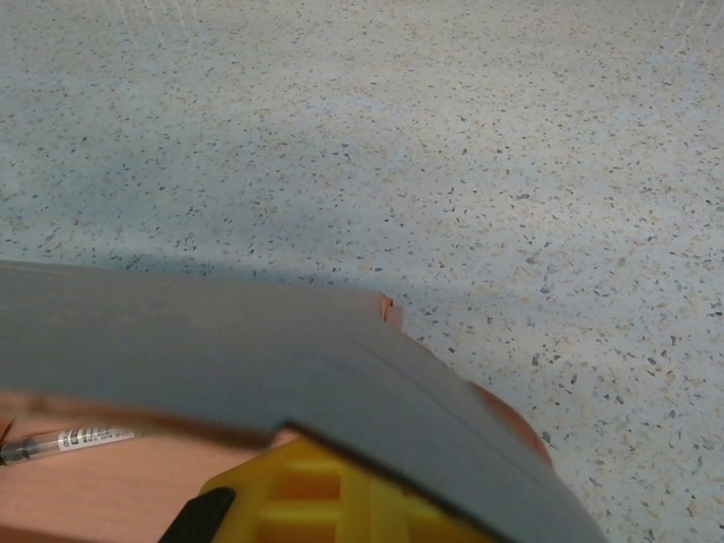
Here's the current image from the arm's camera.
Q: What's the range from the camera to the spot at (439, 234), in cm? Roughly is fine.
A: Roughly 23 cm.
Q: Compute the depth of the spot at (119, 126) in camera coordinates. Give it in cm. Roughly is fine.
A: Roughly 29 cm.
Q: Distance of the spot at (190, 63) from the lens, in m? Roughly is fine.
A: Roughly 0.33 m.
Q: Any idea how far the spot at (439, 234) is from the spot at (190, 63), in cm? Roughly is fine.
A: Roughly 25 cm.
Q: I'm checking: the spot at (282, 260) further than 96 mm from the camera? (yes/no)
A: Yes.
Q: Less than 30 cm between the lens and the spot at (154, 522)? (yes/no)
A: Yes.
